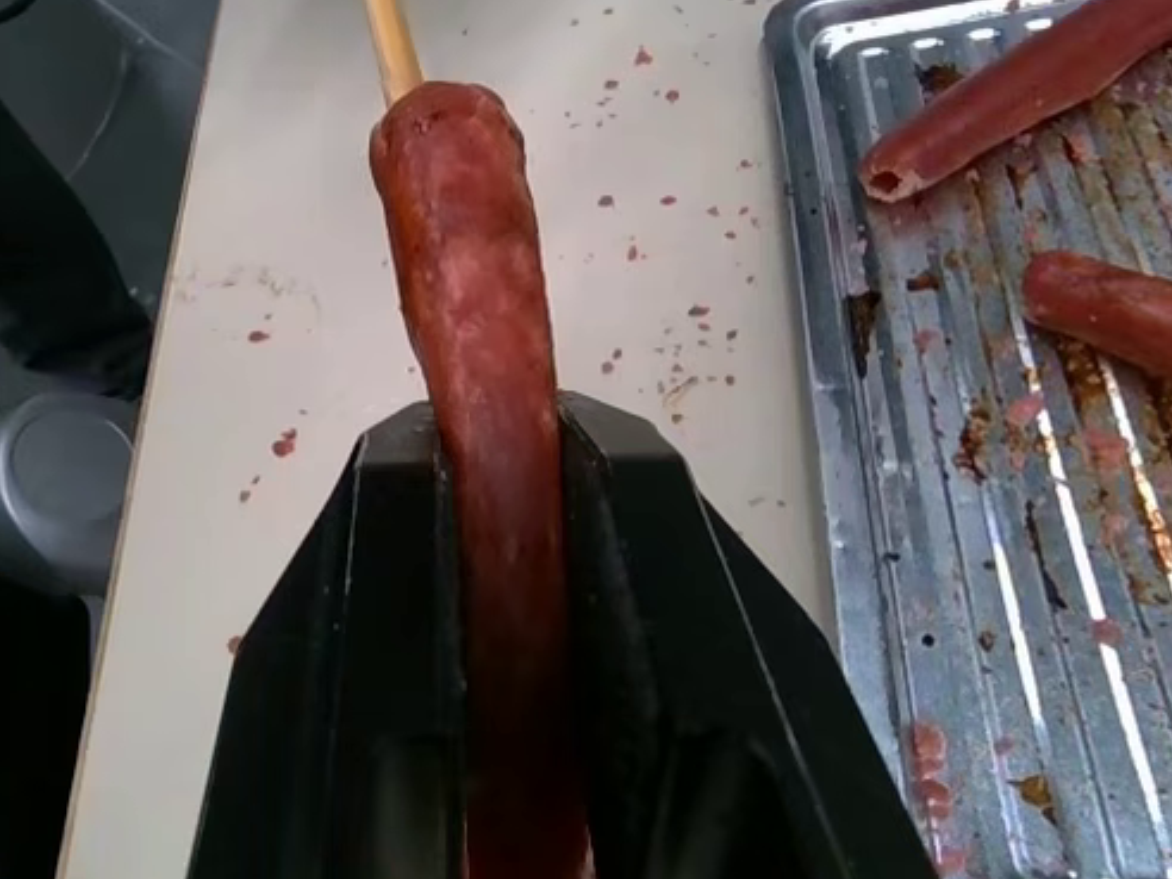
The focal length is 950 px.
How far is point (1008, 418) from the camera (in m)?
0.182
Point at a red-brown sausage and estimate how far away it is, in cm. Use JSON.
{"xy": [1068, 63], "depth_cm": 20.4}
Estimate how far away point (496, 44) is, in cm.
28.8
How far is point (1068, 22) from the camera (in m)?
0.208
